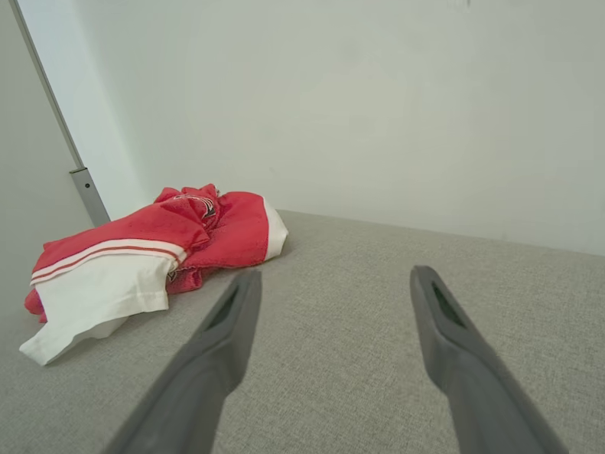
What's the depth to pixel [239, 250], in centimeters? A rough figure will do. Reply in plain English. Relative to the camera, pixel [239, 250] sits at a depth of 39 cm.
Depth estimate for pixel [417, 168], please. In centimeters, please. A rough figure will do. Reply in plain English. By my estimate, pixel [417, 168] is 59 cm from the camera.
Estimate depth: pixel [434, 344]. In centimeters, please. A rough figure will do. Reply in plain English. The camera sees pixel [434, 344] at a depth of 8 cm.
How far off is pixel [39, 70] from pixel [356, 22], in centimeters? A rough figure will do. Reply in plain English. A string stretched from pixel [356, 22] to pixel [39, 70] would measure 83 cm.
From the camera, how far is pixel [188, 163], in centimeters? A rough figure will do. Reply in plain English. In camera coordinates, pixel [188, 163] has a depth of 98 cm.
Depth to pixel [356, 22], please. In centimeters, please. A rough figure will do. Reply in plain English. The image puts pixel [356, 22] at a depth of 57 cm.
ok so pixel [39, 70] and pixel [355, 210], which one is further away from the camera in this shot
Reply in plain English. Comparing pixel [355, 210] and pixel [39, 70], the more distant object is pixel [39, 70].
